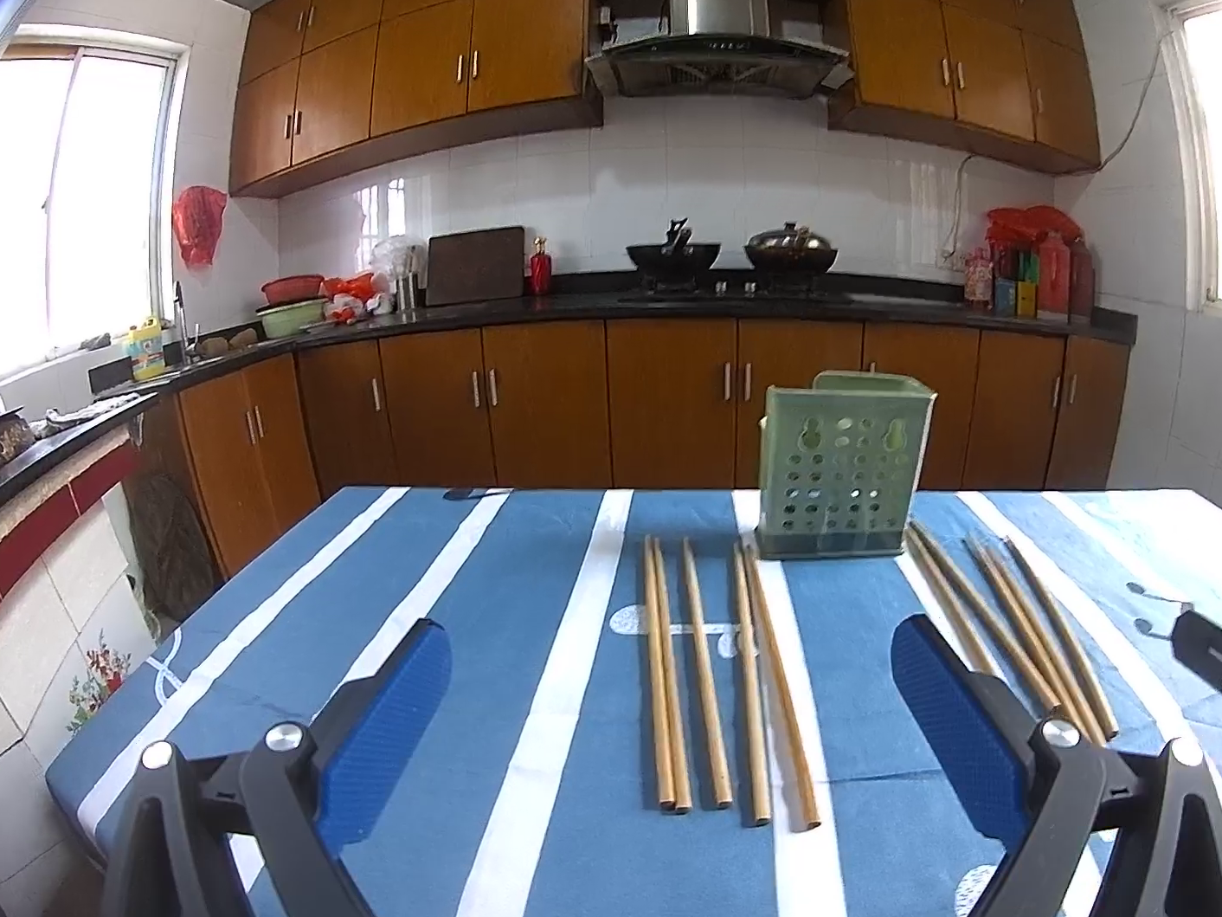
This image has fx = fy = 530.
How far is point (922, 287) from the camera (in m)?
1.92
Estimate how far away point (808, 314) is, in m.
1.45
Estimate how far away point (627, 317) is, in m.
1.47
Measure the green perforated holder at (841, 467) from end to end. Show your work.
Physical span ≈ 15.7 cm
Edge pixels: (846, 558), (849, 371)
Span in the image = sqrt((849 - 846)^2 + (558 - 371)^2) = 187 px
